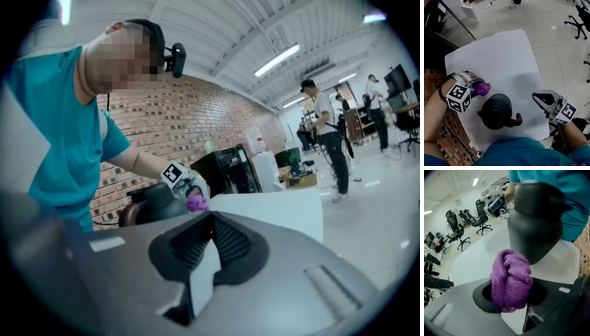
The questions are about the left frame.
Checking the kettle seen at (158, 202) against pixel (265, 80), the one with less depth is the kettle seen at (158, 202).
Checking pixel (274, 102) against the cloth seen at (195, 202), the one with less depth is the cloth seen at (195, 202).
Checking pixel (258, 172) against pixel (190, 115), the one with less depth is pixel (190, 115).
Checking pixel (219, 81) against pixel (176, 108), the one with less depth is pixel (176, 108).
